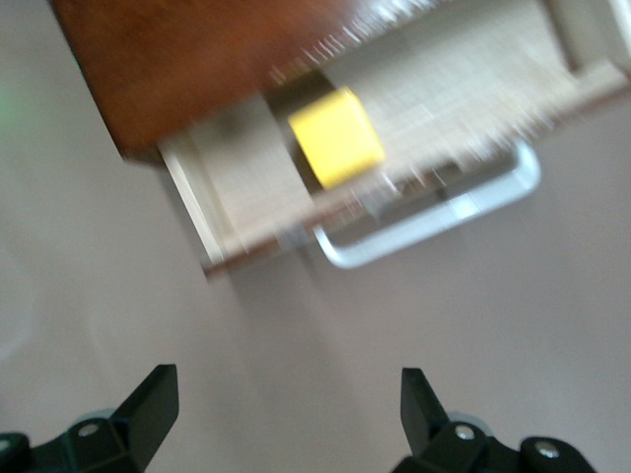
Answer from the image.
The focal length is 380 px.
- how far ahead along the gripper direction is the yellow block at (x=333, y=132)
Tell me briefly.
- The gripper's remaining advance to be level with the yellow block at (x=333, y=132) is 0.129 m.
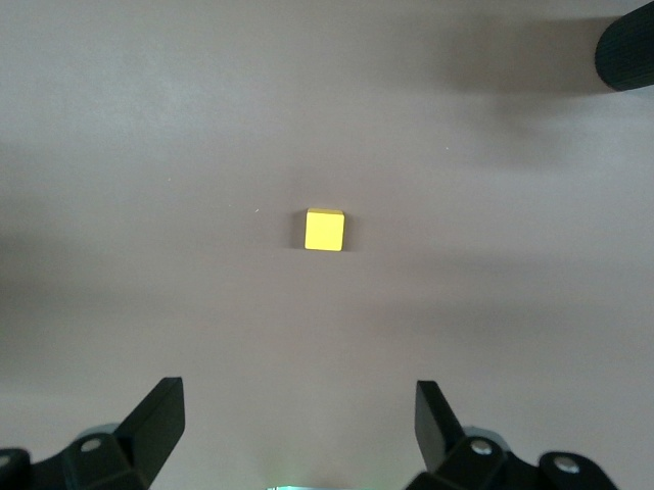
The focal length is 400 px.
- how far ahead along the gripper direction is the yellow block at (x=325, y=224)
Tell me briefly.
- The gripper's remaining advance to be level with the yellow block at (x=325, y=224) is 0.379 m.
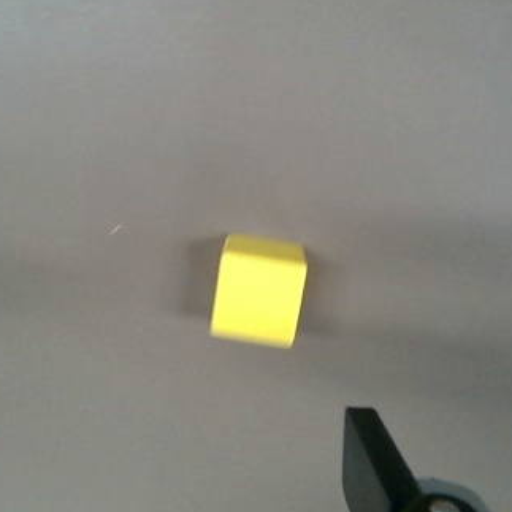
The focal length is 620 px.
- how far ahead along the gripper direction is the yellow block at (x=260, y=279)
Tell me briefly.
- The gripper's remaining advance to be level with the yellow block at (x=260, y=279) is 0.196 m.
